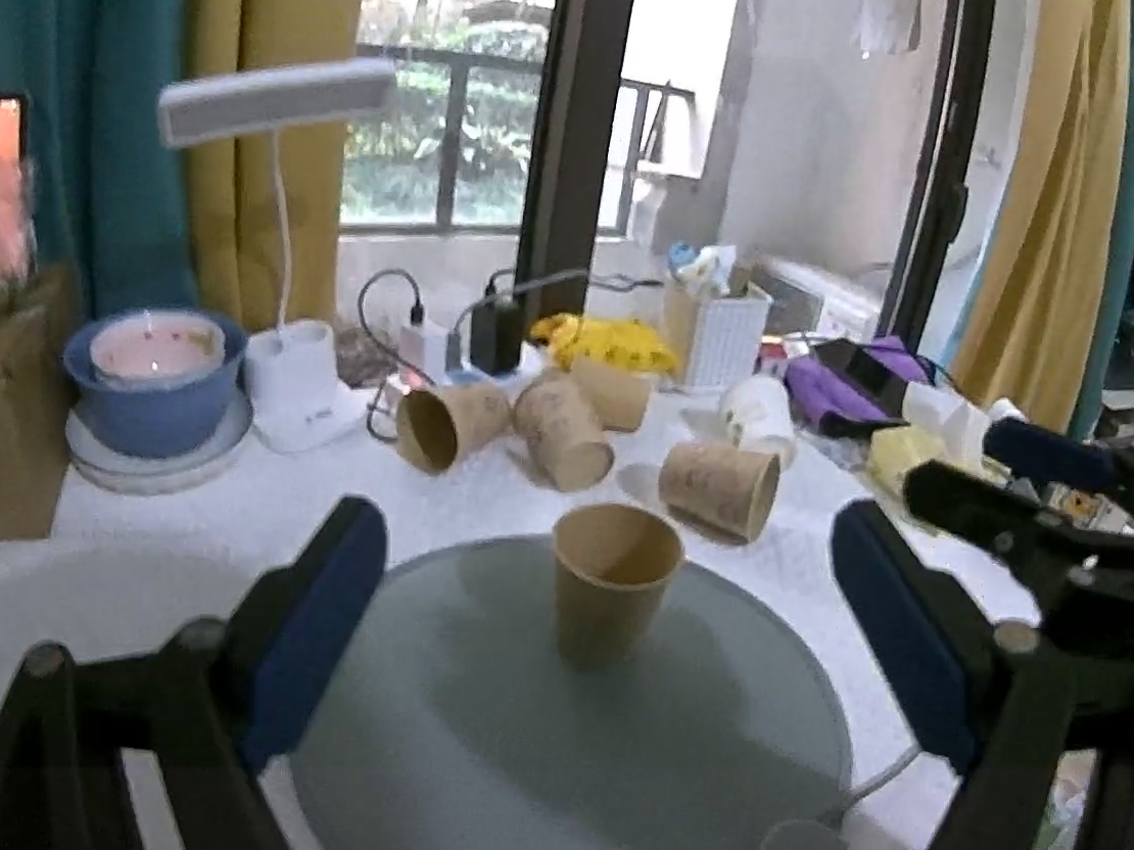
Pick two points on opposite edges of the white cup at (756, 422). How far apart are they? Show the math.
Actual span ≈ 6.2 cm
Endpoints: (726, 428), (791, 416)
Apparent span = √((791 − 726)² + (428 − 416)²) = 66 px
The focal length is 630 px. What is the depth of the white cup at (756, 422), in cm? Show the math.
Distance from the camera = focal length × actual span ÷ apparent span = 630 × 6.2 ÷ 66 = 59.2 cm
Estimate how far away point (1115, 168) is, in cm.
92.5
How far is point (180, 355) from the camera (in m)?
0.456
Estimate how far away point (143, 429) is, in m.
0.372
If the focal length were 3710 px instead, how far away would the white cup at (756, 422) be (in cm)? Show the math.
Distance from the camera = focal length × actual span ÷ apparent span = 3710 × 6.2 ÷ 66 = 348.5 cm
